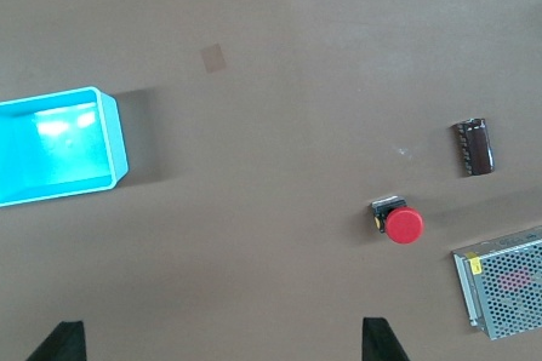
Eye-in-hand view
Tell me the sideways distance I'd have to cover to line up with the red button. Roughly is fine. The lateral offset of the red button from the gripper fingertips is 16 cm right.
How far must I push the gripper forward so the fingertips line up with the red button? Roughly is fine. In the pointing direction, the distance still to close between the jaws and the red button is 32 cm.
